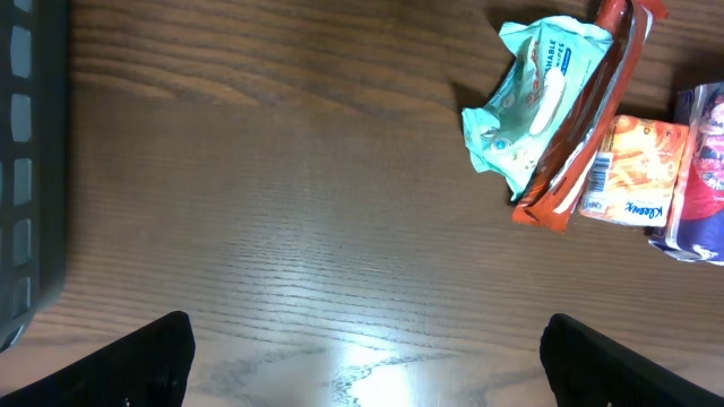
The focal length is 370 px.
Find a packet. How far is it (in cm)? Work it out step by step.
Position in the image: (631, 175)
Opposite edges: (620, 223), (647, 119)
Size in the image = √((647 − 620)² + (223 − 119)²) = 107 px
True size ≈ 7.3 cm
Depth = focal length × true size / size in the image = 370 × 7.3 / 107 = 25.2 cm
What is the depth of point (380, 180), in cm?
27.4
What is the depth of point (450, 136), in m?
0.273
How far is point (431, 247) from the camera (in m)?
0.283
